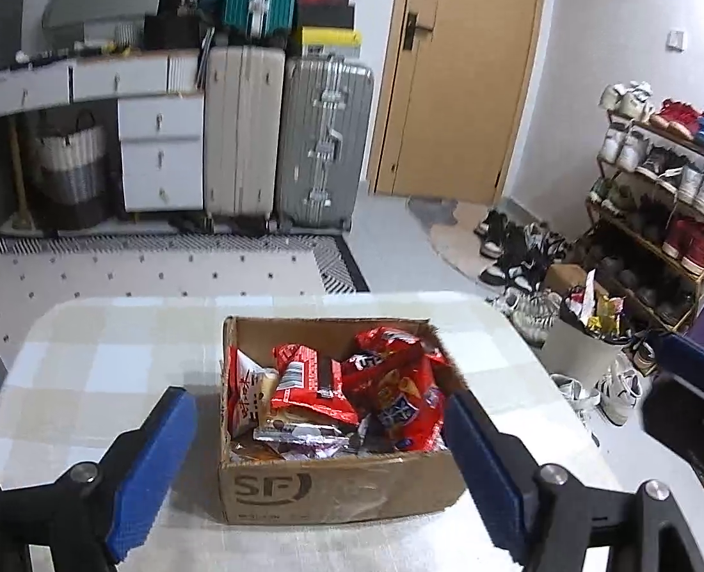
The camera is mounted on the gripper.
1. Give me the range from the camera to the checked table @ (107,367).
0.46 meters.
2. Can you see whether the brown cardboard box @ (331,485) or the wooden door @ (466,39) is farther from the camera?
The wooden door.
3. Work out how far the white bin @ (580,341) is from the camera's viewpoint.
1.26 meters.
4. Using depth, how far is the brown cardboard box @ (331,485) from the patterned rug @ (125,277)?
1.60 meters.
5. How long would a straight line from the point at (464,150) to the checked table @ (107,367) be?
2.87 meters.
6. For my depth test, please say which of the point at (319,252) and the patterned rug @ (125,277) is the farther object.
The point at (319,252).
